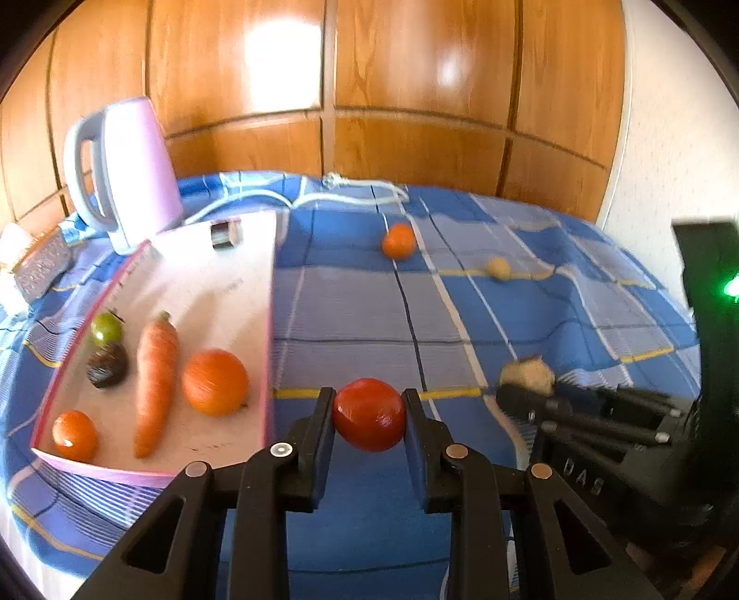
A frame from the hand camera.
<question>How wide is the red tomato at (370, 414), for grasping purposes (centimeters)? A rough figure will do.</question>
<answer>About 3 centimeters.</answer>
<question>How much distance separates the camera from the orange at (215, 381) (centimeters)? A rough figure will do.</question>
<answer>I'd estimate 13 centimeters.</answer>
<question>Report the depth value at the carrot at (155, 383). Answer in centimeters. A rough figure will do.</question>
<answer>Looks like 13 centimeters.</answer>
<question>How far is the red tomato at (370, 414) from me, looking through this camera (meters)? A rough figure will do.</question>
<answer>Approximately 0.10 meters.</answer>
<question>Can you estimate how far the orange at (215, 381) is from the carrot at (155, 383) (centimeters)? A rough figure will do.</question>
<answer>Best guess: 5 centimeters.</answer>
